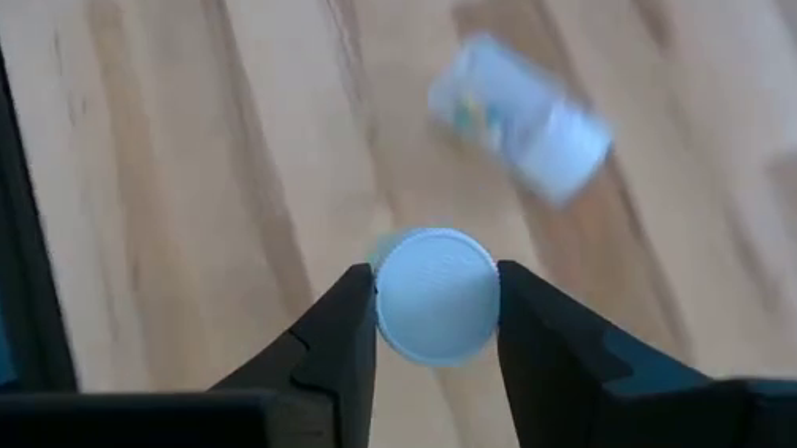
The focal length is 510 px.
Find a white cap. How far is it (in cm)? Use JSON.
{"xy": [438, 282], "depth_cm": 10.3}
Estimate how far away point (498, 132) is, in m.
0.196
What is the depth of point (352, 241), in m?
0.202
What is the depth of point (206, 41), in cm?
21.3
